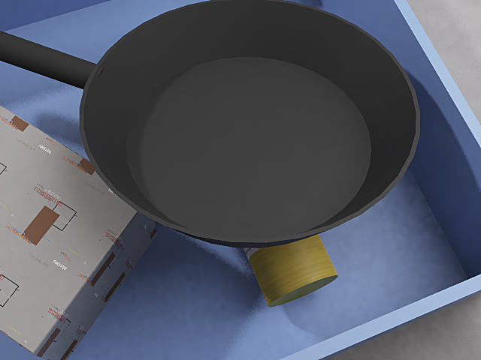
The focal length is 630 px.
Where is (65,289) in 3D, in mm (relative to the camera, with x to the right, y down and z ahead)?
(-118, 74, 420)

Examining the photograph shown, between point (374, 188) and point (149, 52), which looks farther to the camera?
point (149, 52)

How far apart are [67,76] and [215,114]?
4.53 inches

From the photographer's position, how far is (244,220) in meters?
0.43

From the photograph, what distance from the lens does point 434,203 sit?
1.790 ft

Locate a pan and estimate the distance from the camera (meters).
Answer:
[241,118], 0.490 meters

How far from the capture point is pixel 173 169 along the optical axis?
1.501 feet

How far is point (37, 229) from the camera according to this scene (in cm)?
43.4

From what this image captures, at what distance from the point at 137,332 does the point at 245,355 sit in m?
0.09

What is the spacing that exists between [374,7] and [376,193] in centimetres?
19.9

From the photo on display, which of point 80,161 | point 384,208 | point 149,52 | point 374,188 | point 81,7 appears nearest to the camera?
point 374,188

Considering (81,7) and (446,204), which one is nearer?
(446,204)

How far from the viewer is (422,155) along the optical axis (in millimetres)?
536

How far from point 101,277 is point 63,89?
21.0 cm

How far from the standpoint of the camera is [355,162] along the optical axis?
1.520 ft

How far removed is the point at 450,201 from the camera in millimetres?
517

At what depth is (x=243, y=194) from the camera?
44.4 centimetres

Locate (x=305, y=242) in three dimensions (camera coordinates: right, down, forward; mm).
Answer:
(50, 48, 477)
